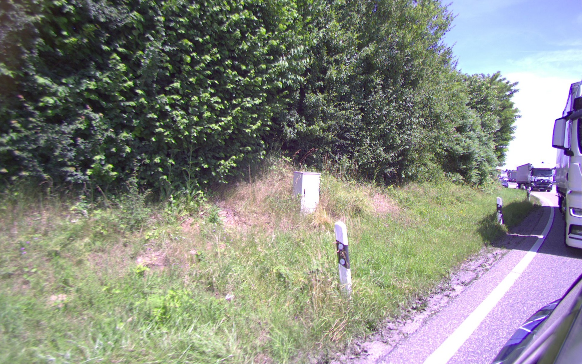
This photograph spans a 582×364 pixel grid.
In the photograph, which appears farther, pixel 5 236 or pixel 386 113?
pixel 386 113

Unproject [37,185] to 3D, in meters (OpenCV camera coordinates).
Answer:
(-3.61, 0.10, 4.35)

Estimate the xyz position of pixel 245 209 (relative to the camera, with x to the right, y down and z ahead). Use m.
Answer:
(-0.87, 0.61, 6.22)

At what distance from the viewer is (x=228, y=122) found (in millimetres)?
5523

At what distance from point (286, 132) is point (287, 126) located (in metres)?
0.22

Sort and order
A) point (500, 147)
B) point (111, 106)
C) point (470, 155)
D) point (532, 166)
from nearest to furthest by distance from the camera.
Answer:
point (111, 106) → point (470, 155) → point (500, 147) → point (532, 166)

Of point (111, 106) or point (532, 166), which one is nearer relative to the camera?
point (111, 106)

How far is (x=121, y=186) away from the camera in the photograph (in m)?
5.08

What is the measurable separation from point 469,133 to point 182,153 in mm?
19322

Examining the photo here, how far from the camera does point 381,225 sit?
6.85 metres

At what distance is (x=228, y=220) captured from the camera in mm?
5892

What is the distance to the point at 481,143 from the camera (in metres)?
20.5

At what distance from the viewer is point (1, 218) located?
12.4 feet

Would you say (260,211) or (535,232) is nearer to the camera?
(260,211)

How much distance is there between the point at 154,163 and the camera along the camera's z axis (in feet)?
16.7

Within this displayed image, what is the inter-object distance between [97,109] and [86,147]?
27.1 inches

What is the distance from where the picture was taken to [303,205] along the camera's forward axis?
6.85 m

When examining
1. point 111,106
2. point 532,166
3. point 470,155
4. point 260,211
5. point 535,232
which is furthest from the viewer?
point 532,166

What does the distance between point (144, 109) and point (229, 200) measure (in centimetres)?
246

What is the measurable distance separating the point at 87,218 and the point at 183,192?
1606 millimetres

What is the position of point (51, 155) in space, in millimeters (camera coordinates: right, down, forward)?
(-3382, -319, 4309)

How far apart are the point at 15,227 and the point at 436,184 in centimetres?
1445

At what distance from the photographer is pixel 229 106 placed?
5.83 meters
